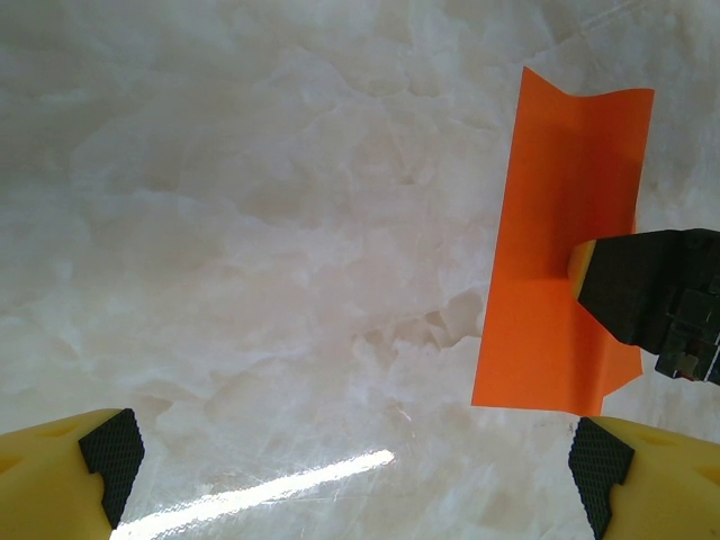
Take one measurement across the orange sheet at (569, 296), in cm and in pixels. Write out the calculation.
True size ≈ 20.9 cm
Endpoints: (552, 410), (601, 95)
Size in the image = √((601 - 552)² + (410 - 95)²) = 319 px
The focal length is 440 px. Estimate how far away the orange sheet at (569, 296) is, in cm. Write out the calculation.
Distance from the camera = focal length · true size / size in the image = 440 · 20.9 / 319 = 28.8 cm
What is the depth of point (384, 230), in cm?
20.8
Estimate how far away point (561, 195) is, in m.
0.275
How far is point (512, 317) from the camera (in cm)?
25.4
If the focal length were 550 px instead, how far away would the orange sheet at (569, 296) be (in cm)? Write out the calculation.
Distance from the camera = focal length · true size / size in the image = 550 · 20.9 / 319 = 36.0 cm
